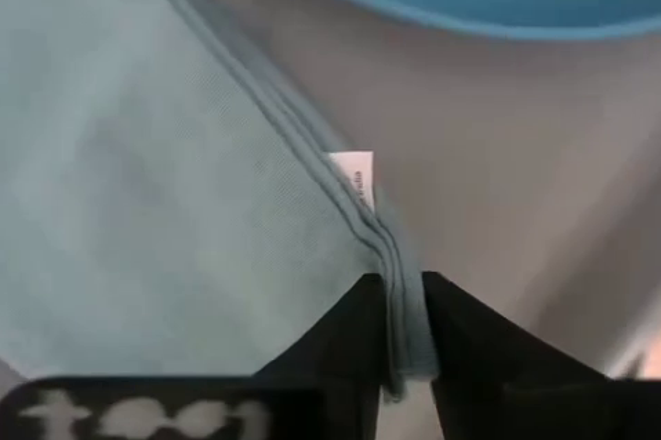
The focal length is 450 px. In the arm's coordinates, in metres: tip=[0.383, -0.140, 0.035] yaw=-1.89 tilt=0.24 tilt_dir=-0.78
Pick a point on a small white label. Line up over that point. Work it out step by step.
Small white label: at (356, 181)
Where the gripper would land: (405, 293)
Offset right in the picture ≈ -0.010 m
Offset up in the picture ≈ 0.026 m
Picture right, in the arm's axes = (cos(yaw), sin(yaw)) = (cos(-1.89), sin(-1.89)) = (-0.314, -0.949)
Picture up, in the arm's axes = (-sin(yaw), cos(yaw)) = (0.949, -0.314)
Move = offset right × picture right + offset up × picture up = -0.010 × (-0.314, -0.949) + 0.026 × (0.949, -0.314) = (0.028, 0.001) m
Goal = tip + move = (0.383, -0.140) + (0.028, 0.001) = (0.411, -0.139) m
Distance to move = √(0.028² + 0.001²) = 0.028 m
Lined up already (within 0.02 m)? 0.028 ≥ 0.02, so no
